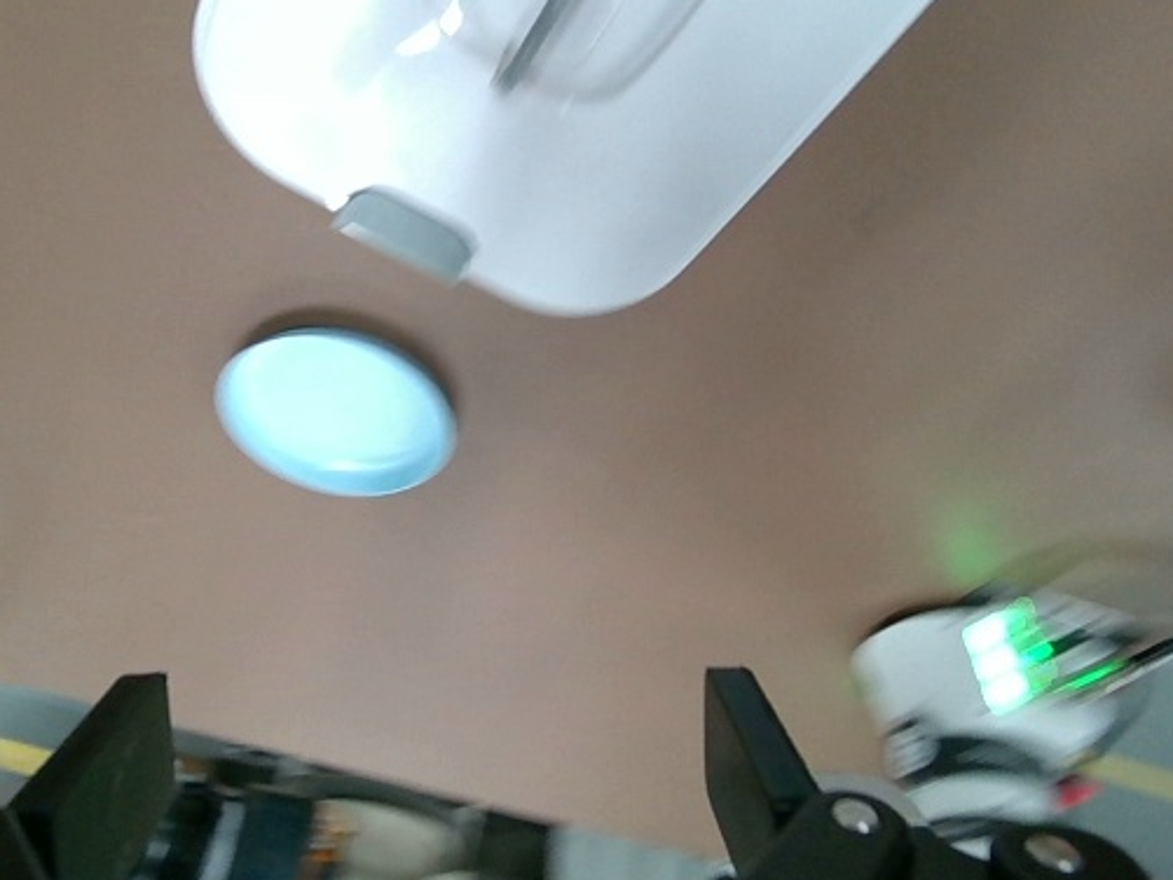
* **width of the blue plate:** 8 inches
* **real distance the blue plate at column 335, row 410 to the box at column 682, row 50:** 19 inches
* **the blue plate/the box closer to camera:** The box
